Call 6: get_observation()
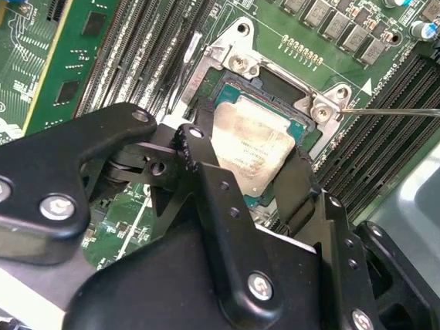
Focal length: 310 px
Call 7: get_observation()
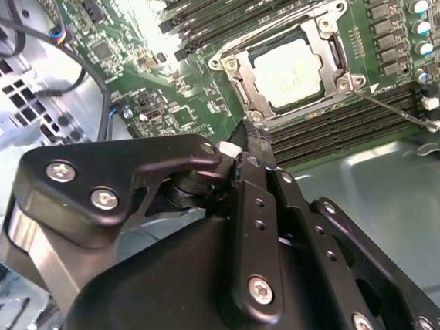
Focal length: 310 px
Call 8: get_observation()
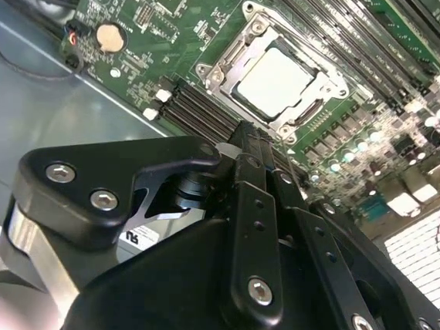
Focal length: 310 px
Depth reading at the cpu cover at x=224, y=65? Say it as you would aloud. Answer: Twenty-two centimetres
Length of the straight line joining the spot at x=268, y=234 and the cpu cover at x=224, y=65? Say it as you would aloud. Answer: Seventeen centimetres
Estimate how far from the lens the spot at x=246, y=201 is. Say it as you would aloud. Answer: Nine centimetres
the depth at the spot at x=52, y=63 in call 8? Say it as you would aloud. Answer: Twenty-three centimetres
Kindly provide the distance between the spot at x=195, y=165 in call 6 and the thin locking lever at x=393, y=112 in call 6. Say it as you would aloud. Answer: Eight centimetres
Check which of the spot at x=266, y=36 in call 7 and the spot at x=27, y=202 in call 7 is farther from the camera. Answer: The spot at x=266, y=36 in call 7
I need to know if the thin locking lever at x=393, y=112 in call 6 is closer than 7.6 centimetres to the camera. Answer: No
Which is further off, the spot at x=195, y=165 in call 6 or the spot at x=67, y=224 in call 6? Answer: The spot at x=195, y=165 in call 6
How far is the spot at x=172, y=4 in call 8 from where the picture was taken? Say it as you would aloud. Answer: Twenty-one centimetres
